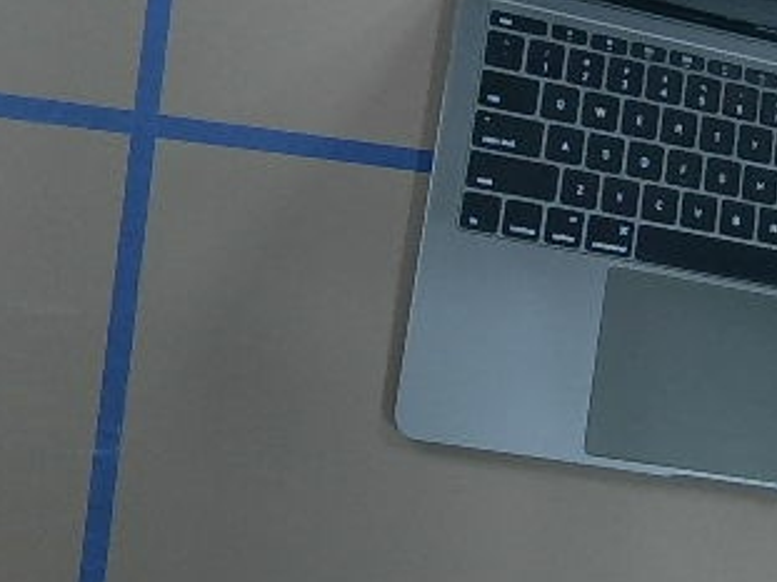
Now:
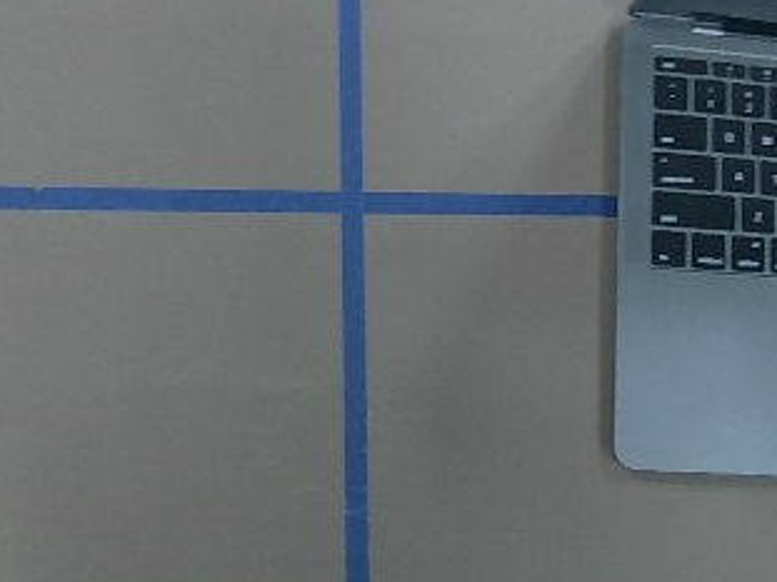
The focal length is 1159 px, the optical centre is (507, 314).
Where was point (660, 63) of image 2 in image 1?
[497, 18]
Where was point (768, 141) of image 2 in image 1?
[601, 113]
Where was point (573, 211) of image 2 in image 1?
[384, 161]
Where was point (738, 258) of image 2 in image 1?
[552, 231]
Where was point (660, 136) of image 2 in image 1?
[486, 93]
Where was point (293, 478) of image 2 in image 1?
[41, 408]
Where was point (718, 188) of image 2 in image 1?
[541, 156]
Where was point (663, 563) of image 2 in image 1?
[434, 540]
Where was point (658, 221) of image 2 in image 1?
[472, 182]
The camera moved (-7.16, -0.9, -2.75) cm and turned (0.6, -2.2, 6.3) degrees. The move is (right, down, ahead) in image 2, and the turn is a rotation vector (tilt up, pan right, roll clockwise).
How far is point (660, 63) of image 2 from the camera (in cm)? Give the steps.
In image 1: (497, 18)
Lens distortion: small
Corrected for the turn = (497, 18) rotated by (-0.6, 2.2, -6.3) degrees = (510, 31)
Parallax in x = 510 − 660 = -150 px
Pixels from centre = 510 − 507 = 3 px
Depth = (focal length × move right − pixels from centre × move ahead) / parallax = (1159 × (-7.16) − 3 × (-2.75)) / (-150) = (-8298.44 − (-8.25)) / (-150) = -8290.19 / (-150) = 55.3 cm
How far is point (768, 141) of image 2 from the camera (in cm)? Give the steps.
In image 1: (601, 113)
Lens distortion: small
Corrected for the turn = (601, 113) rotated by (-0.6, 2.2, -6.3) degrees = (624, 113)
Parallax in x = 624 − 768 = -144 px
Pixels from centre = 624 − 507 = 117 px
Depth = (focal length × move right − pixels from centre × move ahead) / parallax = (1159 × (-7.16) − 117 × (-2.75)) / (-144) = (-8298.44 − (-321.75)) / (-144) = -7976.69 / (-144) = 55.4 cm
